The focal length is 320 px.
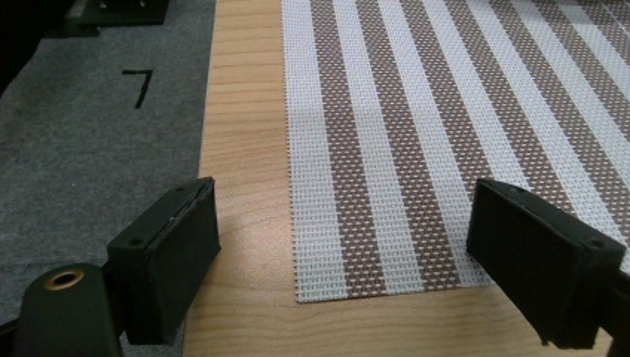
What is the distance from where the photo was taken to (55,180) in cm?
83.7

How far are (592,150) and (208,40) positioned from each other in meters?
1.186

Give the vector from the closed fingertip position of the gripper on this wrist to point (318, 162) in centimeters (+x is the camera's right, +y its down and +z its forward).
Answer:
(-0.9, -1.2, 0.2)

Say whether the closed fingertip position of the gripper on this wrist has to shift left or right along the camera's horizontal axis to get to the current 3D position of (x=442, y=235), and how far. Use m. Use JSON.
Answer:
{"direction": "right", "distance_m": 0.030}

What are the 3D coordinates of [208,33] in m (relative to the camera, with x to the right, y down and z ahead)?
(-0.367, -0.506, 1.122)

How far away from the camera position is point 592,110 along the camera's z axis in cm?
12.7

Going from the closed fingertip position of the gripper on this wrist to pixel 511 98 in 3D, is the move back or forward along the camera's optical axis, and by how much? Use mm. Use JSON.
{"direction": "forward", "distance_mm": 18}

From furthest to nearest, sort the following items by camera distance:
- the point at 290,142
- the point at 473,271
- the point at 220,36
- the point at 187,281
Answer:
the point at 220,36 > the point at 290,142 > the point at 473,271 > the point at 187,281

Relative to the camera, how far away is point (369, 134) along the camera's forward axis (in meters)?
0.121

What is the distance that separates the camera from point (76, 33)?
112.2 centimetres

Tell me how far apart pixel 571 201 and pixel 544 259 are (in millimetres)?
60

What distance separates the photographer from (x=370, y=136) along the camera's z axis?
12.0 centimetres

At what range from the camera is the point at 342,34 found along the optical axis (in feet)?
0.486

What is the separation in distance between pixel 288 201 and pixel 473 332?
6.6 cm

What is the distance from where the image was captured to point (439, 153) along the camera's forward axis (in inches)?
4.60

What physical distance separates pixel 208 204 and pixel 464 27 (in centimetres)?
14.4

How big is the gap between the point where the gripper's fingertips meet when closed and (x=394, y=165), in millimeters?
21

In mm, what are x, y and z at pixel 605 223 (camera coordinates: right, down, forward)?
(95, 15, 104)

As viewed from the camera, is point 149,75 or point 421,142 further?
point 149,75

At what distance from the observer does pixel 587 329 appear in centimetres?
6.0

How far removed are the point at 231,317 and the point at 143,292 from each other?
0.113 ft

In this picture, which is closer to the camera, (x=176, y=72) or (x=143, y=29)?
(x=176, y=72)

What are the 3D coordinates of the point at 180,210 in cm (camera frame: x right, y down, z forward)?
(-3.1, 0.7, 7.4)

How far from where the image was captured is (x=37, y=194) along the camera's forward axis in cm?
81.8

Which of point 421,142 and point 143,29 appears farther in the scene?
point 143,29

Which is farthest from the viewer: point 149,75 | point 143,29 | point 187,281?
point 143,29

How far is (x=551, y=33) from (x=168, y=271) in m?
0.187
